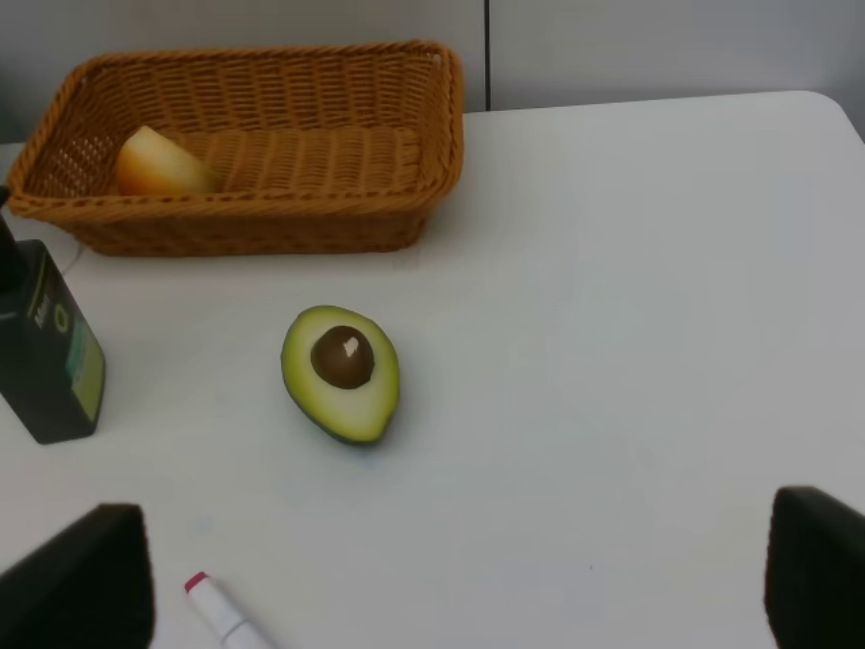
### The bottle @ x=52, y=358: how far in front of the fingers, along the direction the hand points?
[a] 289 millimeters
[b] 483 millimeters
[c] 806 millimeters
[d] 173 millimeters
[a]

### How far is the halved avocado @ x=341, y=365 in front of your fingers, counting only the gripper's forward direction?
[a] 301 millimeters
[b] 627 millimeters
[a]

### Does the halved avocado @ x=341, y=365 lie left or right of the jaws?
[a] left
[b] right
[a]

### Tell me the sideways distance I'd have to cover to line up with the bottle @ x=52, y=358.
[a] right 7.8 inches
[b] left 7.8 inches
[b]

